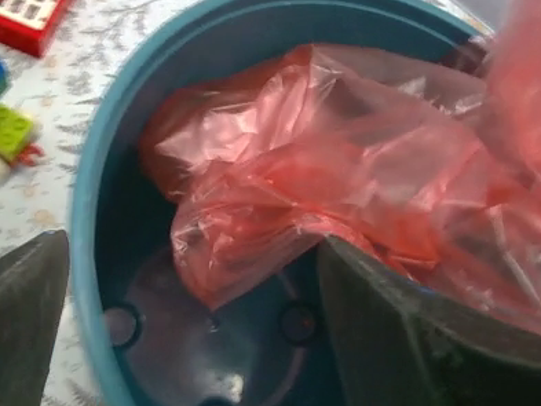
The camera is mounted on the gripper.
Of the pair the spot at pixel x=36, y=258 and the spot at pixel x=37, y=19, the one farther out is the spot at pixel x=37, y=19.
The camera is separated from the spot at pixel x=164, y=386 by 16.7 inches.
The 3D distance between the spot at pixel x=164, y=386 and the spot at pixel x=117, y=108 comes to 11.6 inches.
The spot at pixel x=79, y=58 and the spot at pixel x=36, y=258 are 16.6 inches apart.
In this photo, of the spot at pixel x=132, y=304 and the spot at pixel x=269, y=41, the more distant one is the spot at pixel x=132, y=304.
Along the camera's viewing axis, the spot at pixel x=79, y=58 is 19.3 inches out.
